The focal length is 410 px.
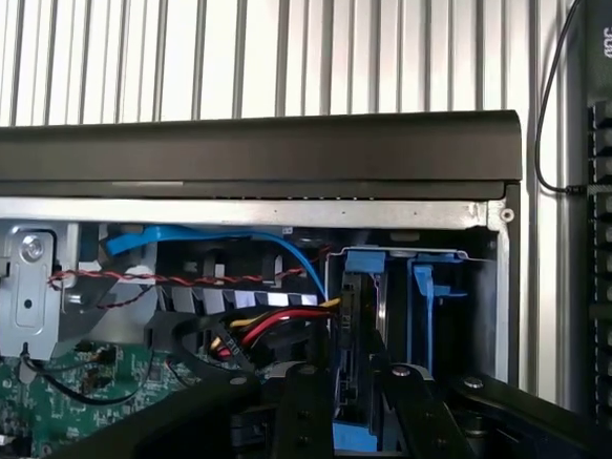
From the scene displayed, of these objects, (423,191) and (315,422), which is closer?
(315,422)

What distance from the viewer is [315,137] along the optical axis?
0.17 metres

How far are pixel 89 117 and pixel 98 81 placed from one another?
36 millimetres

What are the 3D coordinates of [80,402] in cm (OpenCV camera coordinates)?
(-19.8, 15.2, 36.2)

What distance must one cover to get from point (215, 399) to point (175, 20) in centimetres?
39.3

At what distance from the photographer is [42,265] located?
0.28 metres

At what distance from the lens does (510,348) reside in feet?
0.50

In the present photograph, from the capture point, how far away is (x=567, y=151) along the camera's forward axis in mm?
306

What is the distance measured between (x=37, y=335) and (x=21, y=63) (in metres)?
0.31

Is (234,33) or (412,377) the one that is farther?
(234,33)

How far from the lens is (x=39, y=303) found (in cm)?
27.8

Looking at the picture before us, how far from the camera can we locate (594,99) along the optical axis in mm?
286

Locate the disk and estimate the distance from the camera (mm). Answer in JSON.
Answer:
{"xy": [358, 319], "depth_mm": 181}

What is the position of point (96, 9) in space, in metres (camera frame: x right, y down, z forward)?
(-0.208, -0.218, 0.409)

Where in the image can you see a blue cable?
[301, 258]

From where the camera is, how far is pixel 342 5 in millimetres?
356

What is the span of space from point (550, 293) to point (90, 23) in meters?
0.48

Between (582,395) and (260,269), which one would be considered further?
(582,395)

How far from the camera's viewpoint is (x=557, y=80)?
0.31 metres
